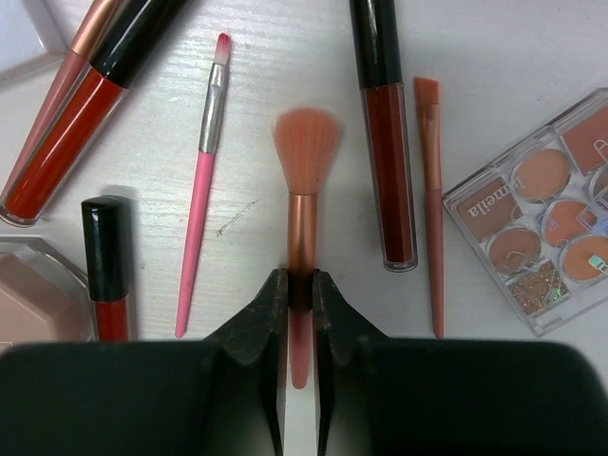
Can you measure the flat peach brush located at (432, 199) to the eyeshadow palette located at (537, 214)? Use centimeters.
3.8cm
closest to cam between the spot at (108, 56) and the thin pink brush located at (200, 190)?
The spot at (108, 56)
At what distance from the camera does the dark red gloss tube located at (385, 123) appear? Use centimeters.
12.0cm
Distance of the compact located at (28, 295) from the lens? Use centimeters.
12.5cm
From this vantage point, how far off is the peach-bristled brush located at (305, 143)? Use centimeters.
12.8cm
